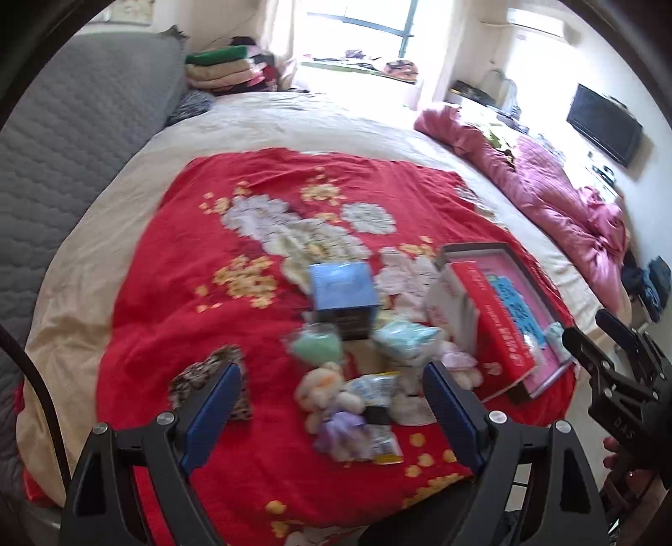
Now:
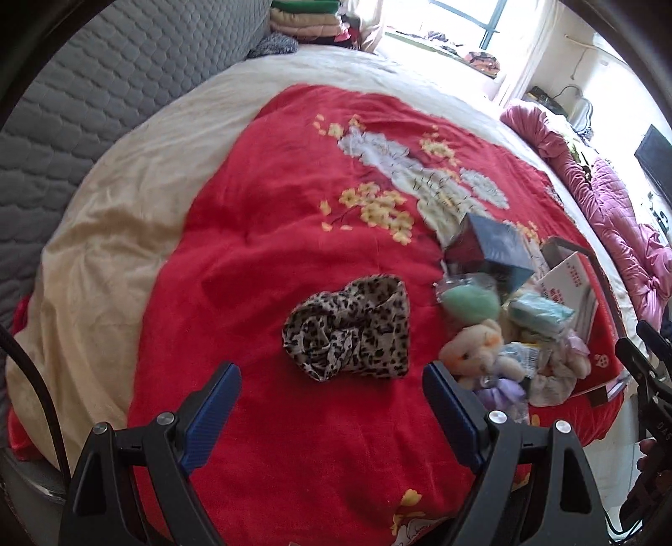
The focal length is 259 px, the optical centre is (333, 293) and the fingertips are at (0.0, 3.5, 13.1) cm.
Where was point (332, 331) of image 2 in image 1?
[195, 391]
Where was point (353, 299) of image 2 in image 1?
[209, 366]
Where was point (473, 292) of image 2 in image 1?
[311, 341]
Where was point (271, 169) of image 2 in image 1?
[162, 266]
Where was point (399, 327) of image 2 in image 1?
[239, 383]
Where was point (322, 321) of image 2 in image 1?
[186, 386]
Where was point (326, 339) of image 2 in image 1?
[192, 397]
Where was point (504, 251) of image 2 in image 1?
[344, 296]
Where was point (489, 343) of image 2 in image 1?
[323, 384]
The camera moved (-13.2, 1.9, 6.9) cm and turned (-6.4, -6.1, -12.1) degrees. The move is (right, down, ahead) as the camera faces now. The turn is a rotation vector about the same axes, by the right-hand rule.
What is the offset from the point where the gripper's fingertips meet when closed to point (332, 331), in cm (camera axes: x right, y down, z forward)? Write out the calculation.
In image 1: (195, 391)
Lens distortion: too large to triangulate
Depth ≈ 18.1 cm
Right of the camera = (x - centre x) · depth / focal length = (332 - 333) · 18.1 / 259 = -0.1 cm
Down from the camera = (y - centre y) · depth / focal length = (331 - 293) · 18.1 / 259 = 2.7 cm
Offset = (right, down, depth) - fingertips = (-0.1, 2.7, 18.1) - (0.0, 3.5, 13.1) = (-0.1, -0.8, 5.0) cm
Between the fingers? no
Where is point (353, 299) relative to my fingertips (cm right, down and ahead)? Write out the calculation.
In image 1: (209, 366)
Lens distortion: too large to triangulate
Depth ≈ 19.9 cm
Right of the camera = (x - centre x) · depth / focal length = (353 - 333) · 19.9 / 259 = 1.5 cm
Down from the camera = (y - centre y) · depth / focal length = (299 - 293) · 19.9 / 259 = 0.5 cm
Offset = (right, down, depth) - fingertips = (1.5, 0.5, 19.9) - (0.0, 3.5, 13.1) = (1.5, -3.0, 6.8) cm
Between the fingers? no
